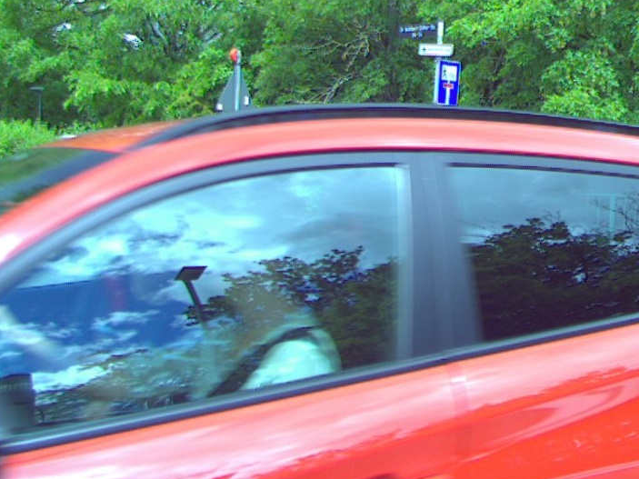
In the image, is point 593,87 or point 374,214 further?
point 593,87

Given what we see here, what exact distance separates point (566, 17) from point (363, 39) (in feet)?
30.9

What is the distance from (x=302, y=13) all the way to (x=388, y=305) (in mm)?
21703

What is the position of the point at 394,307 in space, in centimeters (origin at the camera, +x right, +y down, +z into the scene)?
(25, 21, 294)

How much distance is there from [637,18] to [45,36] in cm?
2565

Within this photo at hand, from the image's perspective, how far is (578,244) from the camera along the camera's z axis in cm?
211

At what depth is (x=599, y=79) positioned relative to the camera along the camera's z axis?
12912 millimetres

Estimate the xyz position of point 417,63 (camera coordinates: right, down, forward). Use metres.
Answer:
(2.50, -4.28, 22.35)

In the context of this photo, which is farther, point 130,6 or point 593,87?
point 130,6

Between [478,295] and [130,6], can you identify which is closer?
[478,295]

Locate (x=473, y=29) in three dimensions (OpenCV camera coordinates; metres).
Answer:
(2.53, -3.30, 14.41)

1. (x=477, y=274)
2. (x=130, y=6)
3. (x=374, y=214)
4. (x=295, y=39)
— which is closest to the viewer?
(x=374, y=214)

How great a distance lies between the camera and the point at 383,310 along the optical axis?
115 inches

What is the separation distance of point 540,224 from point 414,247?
0.34 m

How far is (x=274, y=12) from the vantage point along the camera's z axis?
23.6 m

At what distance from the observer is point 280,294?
2769 millimetres

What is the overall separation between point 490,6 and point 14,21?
21.7 m

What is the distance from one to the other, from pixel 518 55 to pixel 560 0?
3.34ft

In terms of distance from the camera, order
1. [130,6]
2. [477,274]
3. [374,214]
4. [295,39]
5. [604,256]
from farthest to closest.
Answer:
[130,6] → [295,39] → [477,274] → [604,256] → [374,214]

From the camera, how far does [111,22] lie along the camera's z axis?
26581mm

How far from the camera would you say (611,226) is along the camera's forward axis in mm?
2104

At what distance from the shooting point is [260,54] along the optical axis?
22804mm

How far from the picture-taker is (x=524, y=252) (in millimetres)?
2250
